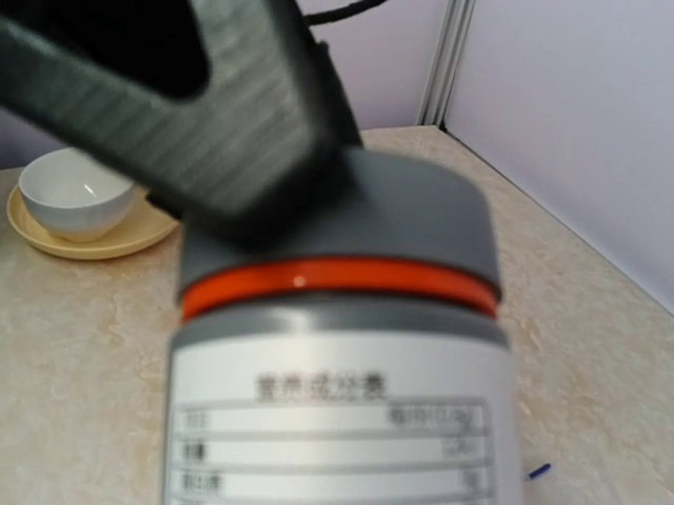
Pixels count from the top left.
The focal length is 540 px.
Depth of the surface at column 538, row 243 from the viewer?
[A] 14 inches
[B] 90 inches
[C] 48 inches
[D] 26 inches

D

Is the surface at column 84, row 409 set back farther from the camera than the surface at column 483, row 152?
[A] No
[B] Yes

A

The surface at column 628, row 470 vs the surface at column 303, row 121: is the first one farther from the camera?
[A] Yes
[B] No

A

